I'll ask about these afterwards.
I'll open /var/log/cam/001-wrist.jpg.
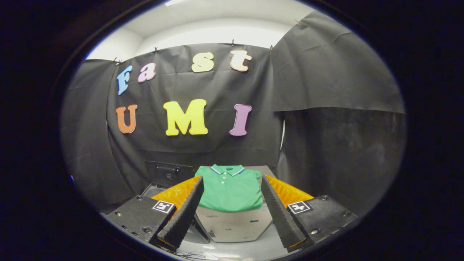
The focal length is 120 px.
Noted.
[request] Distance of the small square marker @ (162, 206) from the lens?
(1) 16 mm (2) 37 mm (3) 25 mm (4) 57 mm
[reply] 4
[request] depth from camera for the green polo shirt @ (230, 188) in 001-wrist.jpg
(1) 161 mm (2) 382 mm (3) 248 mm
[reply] 2
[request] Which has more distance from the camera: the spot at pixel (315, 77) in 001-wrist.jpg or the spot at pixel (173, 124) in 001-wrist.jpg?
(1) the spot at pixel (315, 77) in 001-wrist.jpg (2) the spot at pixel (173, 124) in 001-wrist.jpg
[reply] 2
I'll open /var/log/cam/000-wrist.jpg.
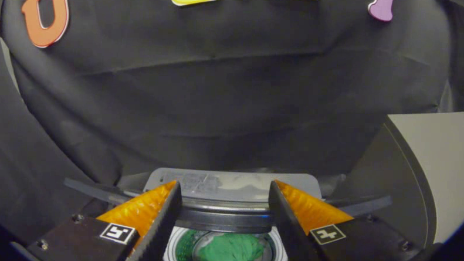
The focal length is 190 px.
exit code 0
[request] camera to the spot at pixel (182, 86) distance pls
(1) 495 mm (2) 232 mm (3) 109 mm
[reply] 1
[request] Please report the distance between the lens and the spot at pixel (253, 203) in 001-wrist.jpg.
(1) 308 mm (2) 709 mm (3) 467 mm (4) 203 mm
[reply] 1
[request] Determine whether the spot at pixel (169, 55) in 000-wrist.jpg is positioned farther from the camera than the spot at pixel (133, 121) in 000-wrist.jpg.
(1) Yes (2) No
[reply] 2
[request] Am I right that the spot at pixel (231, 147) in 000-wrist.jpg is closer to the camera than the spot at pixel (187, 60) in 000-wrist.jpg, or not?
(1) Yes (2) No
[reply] 2
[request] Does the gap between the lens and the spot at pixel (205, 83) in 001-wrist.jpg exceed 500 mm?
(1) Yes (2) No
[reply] 1
